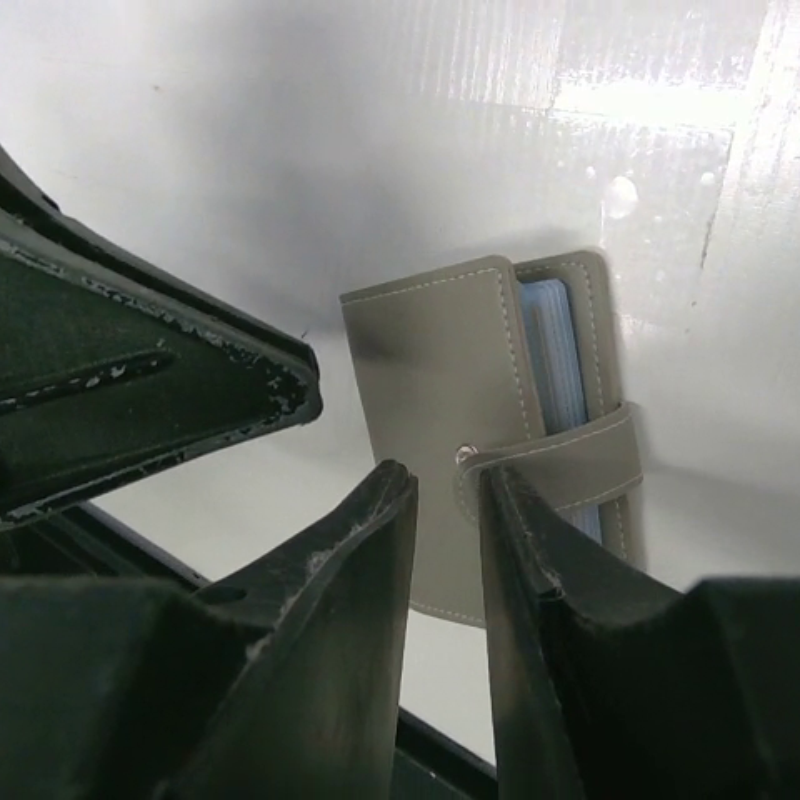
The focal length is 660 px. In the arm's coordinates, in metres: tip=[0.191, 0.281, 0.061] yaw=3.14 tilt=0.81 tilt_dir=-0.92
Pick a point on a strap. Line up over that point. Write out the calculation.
Strap: at (585, 465)
Spot straight below the gripper: (510, 440)
Offset right in the picture ≈ 0.020 m
Offset up in the picture ≈ -0.005 m
Picture right, in the arm's axes = (cos(yaw), sin(yaw)) = (cos(3.14), sin(3.14)) = (-1.000, 0.002)
Picture up, in the arm's axes = (-sin(yaw), cos(yaw)) = (-0.002, -1.000)
Move = offset right × picture right + offset up × picture up = 0.020 × (-1.000, 0.002) + (-0.005) × (-0.002, -1.000) = (-0.020, 0.005) m
Goal = tip + move = (0.191, 0.281) + (-0.020, 0.005) = (0.171, 0.286) m
Distance to move = √((-0.020)² + 0.005²) = 0.021 m
Lined up before the move (within 0.02 m)? 0.021 ≥ 0.02, so no
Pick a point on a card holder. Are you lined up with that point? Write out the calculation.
Card holder: at (437, 340)
Spot straight below the gripper: (510, 440)
Offset right in the picture ≈ -0.024 m
Offset up in the picture ≈ 0.024 m
Picture right, in the arm's axes = (cos(yaw), sin(yaw)) = (cos(3.14), sin(3.14)) = (-1.000, 0.002)
Picture up, in the arm's axes = (-sin(yaw), cos(yaw)) = (-0.002, -1.000)
Move = offset right × picture right + offset up × picture up = -0.024 × (-1.000, 0.002) + 0.024 × (-0.002, -1.000) = (0.024, -0.024) m
Goal = tip + move = (0.191, 0.281) + (0.024, -0.024) = (0.215, 0.257) m
Distance to move = √(0.024² + (-0.024)²) = 0.034 m
Lined up (within 0.02 m)? 0.034 ≥ 0.02, so no
